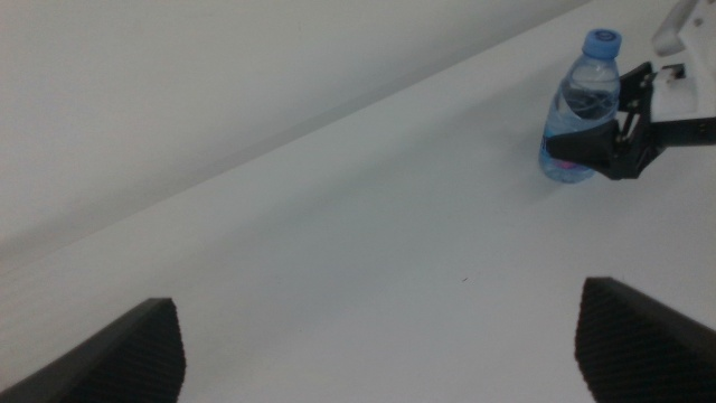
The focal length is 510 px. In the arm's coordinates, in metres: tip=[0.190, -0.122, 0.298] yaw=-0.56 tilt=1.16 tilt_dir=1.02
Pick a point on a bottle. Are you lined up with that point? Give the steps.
Bottle: pixel (582, 102)
Going straight down, the gripper lands: below the picture
Error right in the picture ≈ 0.207 m
Error up in the picture ≈ 0.344 m
Picture right, in the arm's axes = (cos(yaw), sin(yaw)) = (cos(-0.56), sin(-0.56)) = (0.847, -0.531)
Picture up, in the arm's axes = (-sin(yaw), cos(yaw)) = (0.531, 0.847)
Move = error right × picture right + error up × picture up = 0.207 × (0.847, -0.531) + 0.344 × (0.531, 0.847) = (0.358, 0.181) m
Target = tip + move = (0.190, -0.122) + (0.358, 0.181) = (0.548, 0.059) m
Distance to move = √(0.358² + 0.181²) = 0.401 m
Lined up (within 0.02 m)? 0.401 ≥ 0.02, so no
